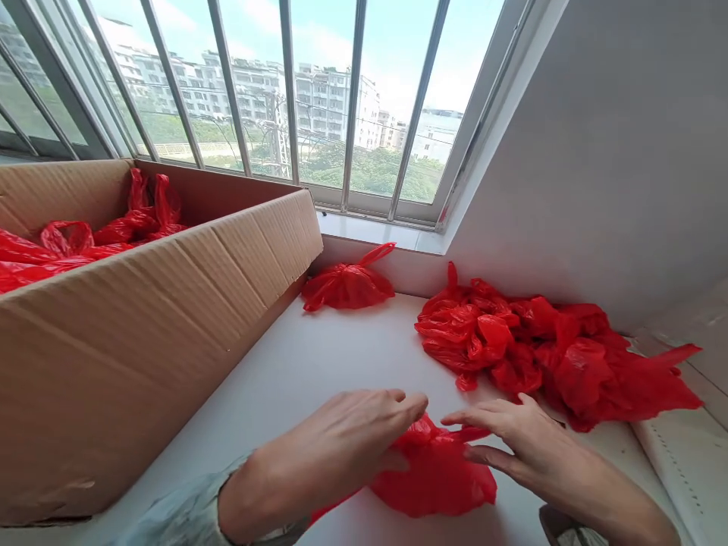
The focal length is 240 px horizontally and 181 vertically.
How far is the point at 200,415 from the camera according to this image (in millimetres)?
351

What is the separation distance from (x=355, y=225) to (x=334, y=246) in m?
0.156

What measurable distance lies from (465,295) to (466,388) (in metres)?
0.247

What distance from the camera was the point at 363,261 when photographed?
51.3cm

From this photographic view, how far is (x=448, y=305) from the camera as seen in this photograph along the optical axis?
0.469 m

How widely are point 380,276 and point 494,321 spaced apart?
0.861 ft

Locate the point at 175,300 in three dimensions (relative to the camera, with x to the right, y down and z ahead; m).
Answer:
(-0.154, 0.029, 0.217)

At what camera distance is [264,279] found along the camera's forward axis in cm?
32.2

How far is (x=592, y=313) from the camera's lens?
1.380 ft

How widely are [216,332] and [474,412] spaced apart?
268mm

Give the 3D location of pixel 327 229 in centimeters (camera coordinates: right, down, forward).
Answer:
(-10.2, -16.9, 70.5)

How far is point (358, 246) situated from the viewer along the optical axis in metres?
0.533

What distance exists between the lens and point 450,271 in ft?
1.613

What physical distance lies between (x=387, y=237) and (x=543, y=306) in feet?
1.407

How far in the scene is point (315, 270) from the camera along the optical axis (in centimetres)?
60.1

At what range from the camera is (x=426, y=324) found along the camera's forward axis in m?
0.440

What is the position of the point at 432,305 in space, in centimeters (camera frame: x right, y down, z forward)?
(14.4, 8.8, 48.6)
